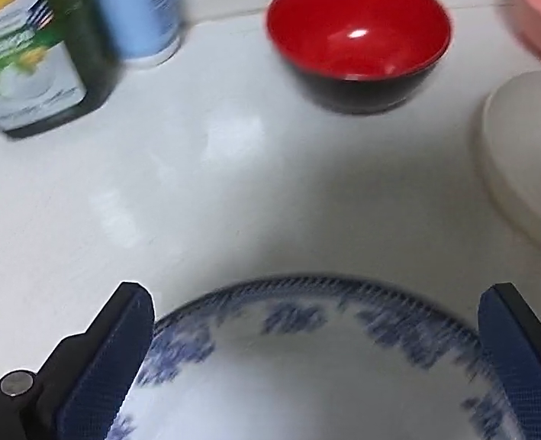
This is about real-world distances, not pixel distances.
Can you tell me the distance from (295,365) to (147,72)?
0.852 feet

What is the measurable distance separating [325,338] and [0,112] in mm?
274

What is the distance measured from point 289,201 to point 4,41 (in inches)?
8.43

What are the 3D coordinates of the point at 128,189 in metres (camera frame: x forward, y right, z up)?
(0.297, -0.093, 0.018)

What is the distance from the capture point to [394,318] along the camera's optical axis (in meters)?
0.211

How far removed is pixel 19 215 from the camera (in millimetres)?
295

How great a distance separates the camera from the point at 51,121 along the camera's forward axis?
0.325 meters

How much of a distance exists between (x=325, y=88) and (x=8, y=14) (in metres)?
0.207

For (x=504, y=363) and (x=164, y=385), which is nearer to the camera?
(x=504, y=363)

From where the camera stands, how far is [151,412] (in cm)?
20.5

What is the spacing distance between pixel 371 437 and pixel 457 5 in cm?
36.6

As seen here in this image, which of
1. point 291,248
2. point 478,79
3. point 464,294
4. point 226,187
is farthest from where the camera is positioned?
point 478,79

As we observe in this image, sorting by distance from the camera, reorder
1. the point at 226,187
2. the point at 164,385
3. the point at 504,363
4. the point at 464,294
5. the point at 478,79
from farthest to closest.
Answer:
1. the point at 478,79
2. the point at 226,187
3. the point at 464,294
4. the point at 164,385
5. the point at 504,363

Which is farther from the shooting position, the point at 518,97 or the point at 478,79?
the point at 478,79

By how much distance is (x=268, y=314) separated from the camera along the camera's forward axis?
22.1 centimetres

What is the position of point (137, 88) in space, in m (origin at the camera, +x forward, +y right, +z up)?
(0.347, -0.106, 0.100)

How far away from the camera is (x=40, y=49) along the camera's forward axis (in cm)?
27.2

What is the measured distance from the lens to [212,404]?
0.210 m

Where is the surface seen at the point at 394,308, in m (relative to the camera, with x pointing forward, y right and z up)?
(0.213, 0.057, -0.042)

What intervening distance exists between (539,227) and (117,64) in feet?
1.100

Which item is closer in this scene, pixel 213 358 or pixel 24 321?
pixel 213 358

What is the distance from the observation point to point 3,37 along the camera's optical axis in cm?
25.2

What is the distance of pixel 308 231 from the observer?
26.8 centimetres
